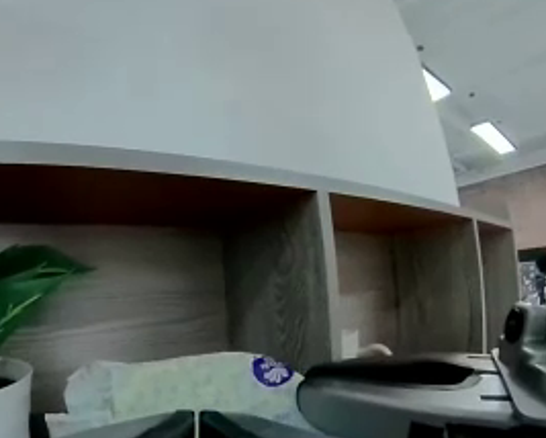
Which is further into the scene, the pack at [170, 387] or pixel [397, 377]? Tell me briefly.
The more distant is pixel [397, 377].
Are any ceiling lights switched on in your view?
Yes, there are lit lights on the ceiling.
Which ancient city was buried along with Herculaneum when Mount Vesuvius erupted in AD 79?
Pompeii was buried in that eruption.
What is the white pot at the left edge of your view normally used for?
Holding a plant
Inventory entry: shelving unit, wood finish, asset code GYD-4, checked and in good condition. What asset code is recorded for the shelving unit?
GYD-4
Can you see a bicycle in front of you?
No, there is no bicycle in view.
